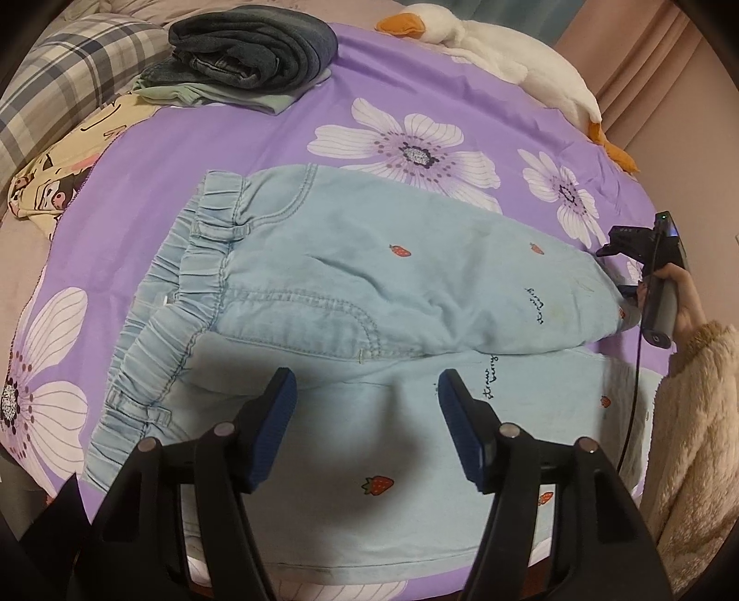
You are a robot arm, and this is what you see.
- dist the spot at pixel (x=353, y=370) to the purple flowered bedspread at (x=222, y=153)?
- 23.2 cm
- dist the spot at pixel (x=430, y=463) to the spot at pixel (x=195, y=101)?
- 44.4 cm
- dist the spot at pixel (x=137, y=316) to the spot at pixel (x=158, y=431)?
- 7.1 cm
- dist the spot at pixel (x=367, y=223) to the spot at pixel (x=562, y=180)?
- 47.7 cm
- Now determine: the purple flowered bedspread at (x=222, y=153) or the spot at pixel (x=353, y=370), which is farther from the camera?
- the purple flowered bedspread at (x=222, y=153)
